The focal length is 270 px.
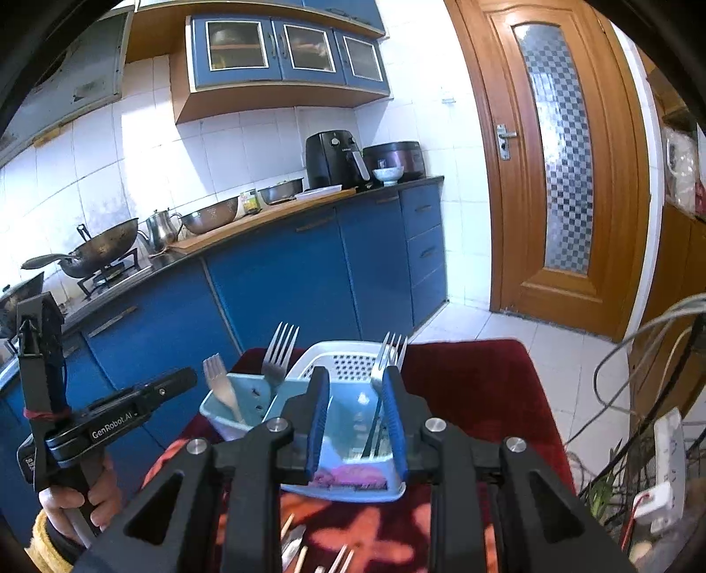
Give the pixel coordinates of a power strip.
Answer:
[662,467]

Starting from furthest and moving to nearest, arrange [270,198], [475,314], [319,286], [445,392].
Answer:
[475,314] → [270,198] → [319,286] → [445,392]

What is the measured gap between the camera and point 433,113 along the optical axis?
1.141 metres

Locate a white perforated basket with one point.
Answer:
[349,359]

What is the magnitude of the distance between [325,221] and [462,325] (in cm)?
100.1

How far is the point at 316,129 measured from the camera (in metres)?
1.284

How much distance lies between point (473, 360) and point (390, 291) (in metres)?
0.810

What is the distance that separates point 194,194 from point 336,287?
743 millimetres

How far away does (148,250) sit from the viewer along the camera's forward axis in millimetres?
821

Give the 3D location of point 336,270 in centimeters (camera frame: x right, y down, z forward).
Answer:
(-6.1, -12.7, 94.4)

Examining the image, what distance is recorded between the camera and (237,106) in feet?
2.878

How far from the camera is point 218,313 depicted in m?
0.666

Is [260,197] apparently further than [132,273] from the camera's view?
Yes

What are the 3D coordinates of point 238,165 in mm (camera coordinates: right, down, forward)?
(-534, -653, 1044)

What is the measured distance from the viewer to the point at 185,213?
0.932m

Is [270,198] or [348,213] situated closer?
[348,213]

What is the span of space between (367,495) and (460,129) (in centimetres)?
150.9

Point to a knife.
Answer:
(296, 547)

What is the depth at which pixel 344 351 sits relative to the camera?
394 millimetres

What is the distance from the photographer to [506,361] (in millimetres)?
393

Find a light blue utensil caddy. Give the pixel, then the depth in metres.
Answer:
[247, 399], 0.284 metres
